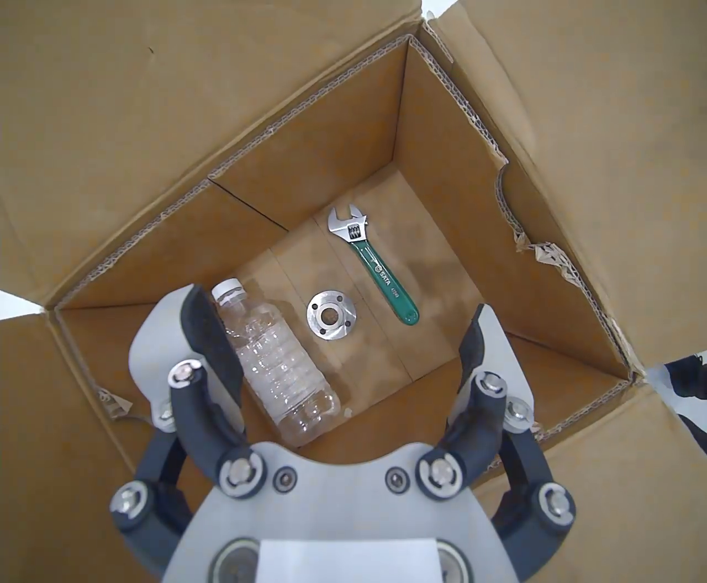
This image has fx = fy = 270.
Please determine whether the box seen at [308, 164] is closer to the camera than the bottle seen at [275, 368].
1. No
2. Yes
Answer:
2
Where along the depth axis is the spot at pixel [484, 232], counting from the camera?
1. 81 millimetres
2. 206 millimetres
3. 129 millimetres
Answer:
2
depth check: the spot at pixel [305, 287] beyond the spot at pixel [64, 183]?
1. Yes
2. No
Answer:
1
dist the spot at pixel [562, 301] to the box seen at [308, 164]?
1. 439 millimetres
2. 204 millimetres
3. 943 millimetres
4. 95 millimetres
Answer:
2
